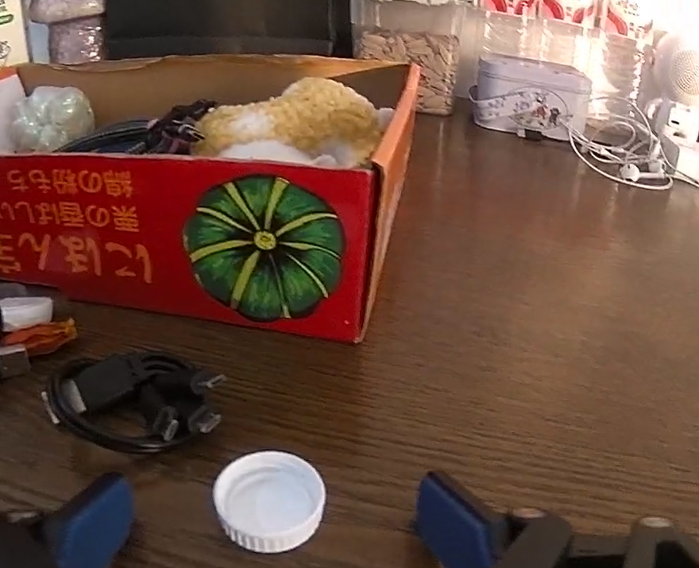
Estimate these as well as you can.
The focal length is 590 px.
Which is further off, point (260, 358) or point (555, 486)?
point (260, 358)
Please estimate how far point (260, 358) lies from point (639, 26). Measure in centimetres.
~53.4 centimeters
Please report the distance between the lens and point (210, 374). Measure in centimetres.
~18.1 centimeters
